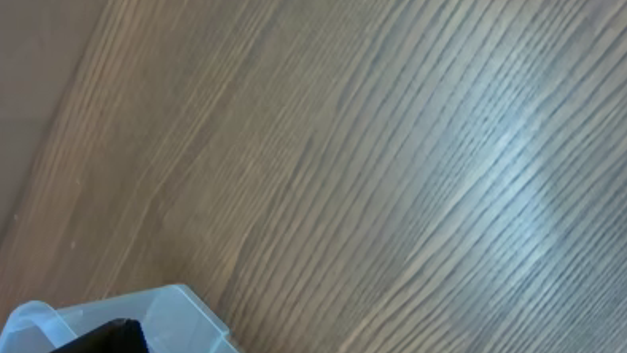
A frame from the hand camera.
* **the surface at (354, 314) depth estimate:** 41 cm
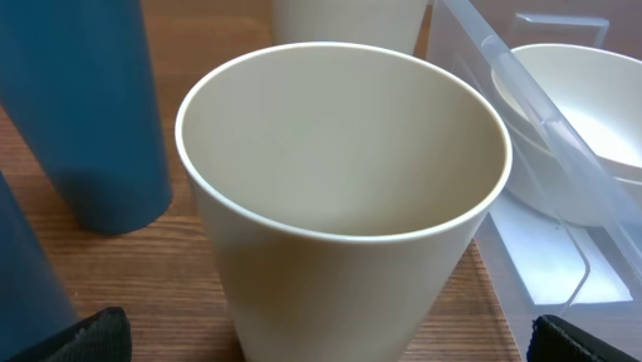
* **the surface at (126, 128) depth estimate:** 23 cm
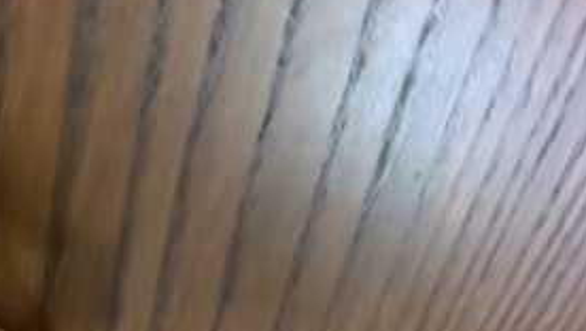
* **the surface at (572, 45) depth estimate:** 12 cm
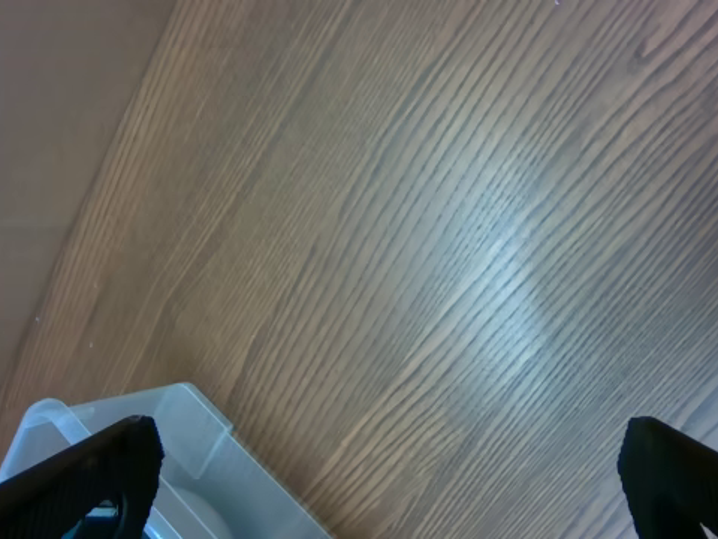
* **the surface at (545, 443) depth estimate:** 34 cm
